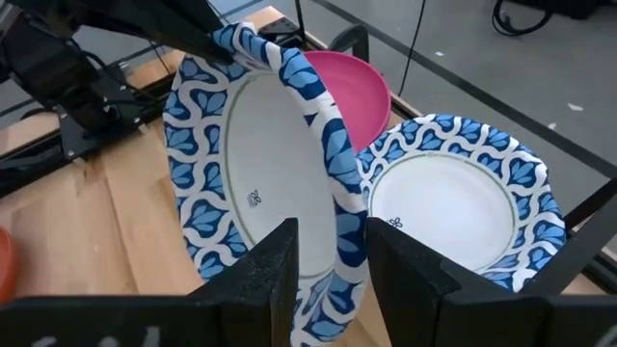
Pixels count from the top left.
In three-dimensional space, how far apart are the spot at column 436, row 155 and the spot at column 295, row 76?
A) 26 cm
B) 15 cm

A

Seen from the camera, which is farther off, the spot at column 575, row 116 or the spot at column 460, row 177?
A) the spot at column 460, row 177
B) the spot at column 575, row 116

B

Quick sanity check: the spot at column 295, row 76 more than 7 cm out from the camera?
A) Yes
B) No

A

